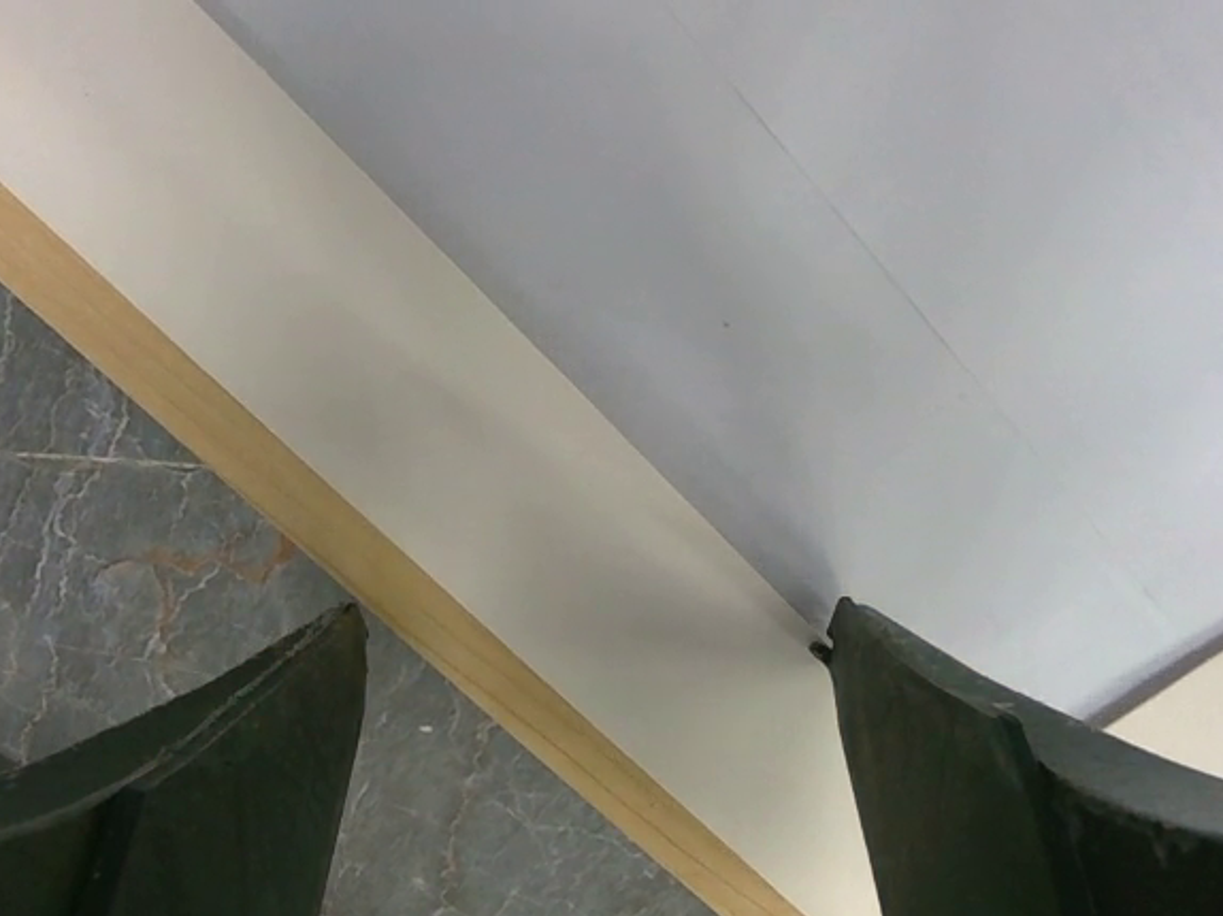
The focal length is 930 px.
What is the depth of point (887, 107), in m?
0.127
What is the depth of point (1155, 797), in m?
0.074
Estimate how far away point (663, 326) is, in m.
0.141
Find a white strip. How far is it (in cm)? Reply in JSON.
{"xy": [103, 101], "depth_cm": 13.0}
